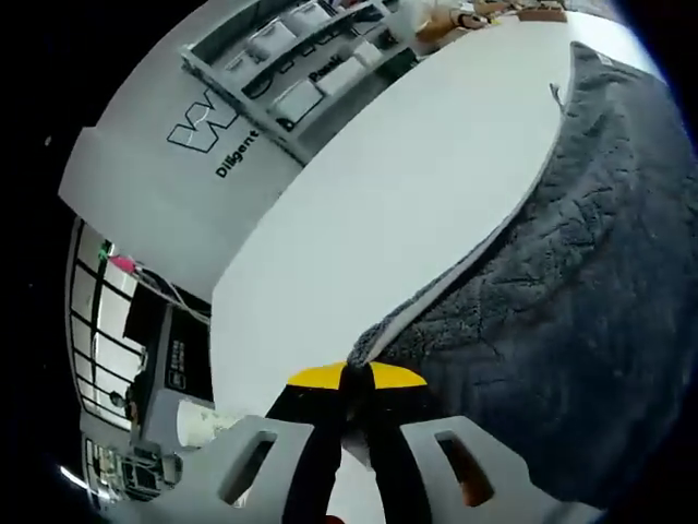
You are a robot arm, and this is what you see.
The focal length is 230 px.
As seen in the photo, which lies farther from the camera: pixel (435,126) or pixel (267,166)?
Pixel (267,166).
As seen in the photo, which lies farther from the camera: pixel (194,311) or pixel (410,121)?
Pixel (194,311).
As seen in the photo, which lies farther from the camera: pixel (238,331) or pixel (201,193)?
Pixel (201,193).
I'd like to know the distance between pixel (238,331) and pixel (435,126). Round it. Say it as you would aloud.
Forty-nine centimetres.
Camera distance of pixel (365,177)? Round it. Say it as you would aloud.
Thirty-five centimetres.
